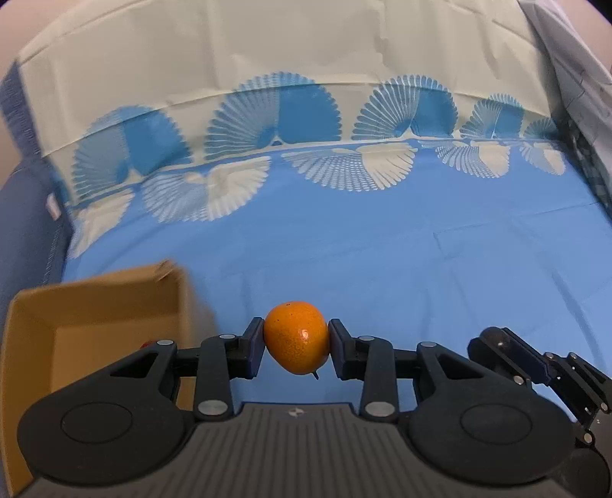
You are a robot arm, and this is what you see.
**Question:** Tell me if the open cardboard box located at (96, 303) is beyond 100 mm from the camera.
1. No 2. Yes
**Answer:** 2. Yes

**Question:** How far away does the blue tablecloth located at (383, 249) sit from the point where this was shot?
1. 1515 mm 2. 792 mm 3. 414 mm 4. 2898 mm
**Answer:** 3. 414 mm

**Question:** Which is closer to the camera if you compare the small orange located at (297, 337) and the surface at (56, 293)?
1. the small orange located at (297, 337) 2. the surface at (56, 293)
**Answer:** 1. the small orange located at (297, 337)

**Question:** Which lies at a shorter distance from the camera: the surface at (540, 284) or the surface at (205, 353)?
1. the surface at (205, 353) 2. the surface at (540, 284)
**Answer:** 1. the surface at (205, 353)

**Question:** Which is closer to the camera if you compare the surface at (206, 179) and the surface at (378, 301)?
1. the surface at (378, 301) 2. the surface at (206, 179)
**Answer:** 1. the surface at (378, 301)

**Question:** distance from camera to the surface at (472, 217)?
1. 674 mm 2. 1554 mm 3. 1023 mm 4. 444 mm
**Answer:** 4. 444 mm

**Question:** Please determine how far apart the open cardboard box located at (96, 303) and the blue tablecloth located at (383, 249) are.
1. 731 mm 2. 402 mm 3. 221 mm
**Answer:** 2. 402 mm

